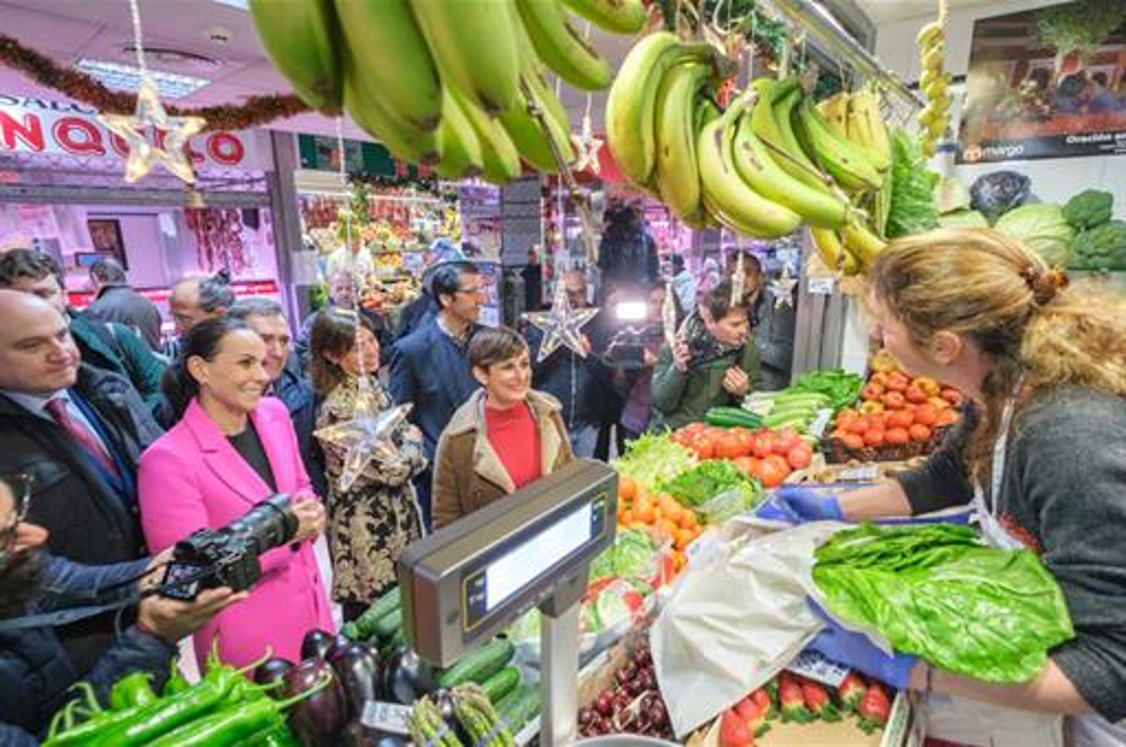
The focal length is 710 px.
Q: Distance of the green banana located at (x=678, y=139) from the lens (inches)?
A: About 37.7 inches
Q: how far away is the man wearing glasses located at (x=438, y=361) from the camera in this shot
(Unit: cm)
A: About 235.3 centimeters
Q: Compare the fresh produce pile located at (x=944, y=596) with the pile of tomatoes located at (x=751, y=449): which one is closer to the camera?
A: The fresh produce pile
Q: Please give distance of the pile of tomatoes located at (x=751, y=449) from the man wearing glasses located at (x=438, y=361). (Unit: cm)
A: About 104.7 centimeters
